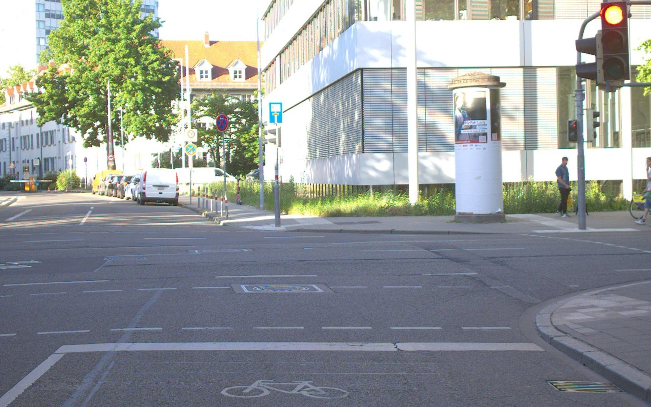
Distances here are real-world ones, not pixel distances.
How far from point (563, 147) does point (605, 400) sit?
3947 centimetres

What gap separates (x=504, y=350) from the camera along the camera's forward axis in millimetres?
11490

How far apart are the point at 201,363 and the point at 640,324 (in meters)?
4.73

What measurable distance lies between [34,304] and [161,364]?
566cm

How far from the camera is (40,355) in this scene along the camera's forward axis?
1115 cm

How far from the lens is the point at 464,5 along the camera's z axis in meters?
51.9

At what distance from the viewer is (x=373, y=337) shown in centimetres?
1224

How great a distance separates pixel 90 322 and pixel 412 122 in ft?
113

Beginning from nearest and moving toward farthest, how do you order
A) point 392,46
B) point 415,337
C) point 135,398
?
point 135,398 → point 415,337 → point 392,46

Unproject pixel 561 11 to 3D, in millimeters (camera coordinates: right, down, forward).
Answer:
(8789, -7093, 47791)

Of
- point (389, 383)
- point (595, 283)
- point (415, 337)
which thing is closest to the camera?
point (389, 383)

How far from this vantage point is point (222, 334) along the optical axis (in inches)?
484

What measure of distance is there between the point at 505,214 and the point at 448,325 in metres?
23.2

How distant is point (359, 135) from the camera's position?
50.6 meters

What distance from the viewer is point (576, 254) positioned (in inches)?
896

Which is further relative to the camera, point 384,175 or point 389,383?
point 384,175

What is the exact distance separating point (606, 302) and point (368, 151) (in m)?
33.7

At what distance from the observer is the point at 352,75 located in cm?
5188

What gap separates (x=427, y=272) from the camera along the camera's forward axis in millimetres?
19430

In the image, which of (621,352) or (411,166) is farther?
(411,166)

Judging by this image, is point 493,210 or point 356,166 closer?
point 493,210

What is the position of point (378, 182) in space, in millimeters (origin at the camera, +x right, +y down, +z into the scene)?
(1957, -763, 46982)

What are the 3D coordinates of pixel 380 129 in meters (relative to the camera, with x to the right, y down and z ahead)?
(2.03, -2.67, 47.06)
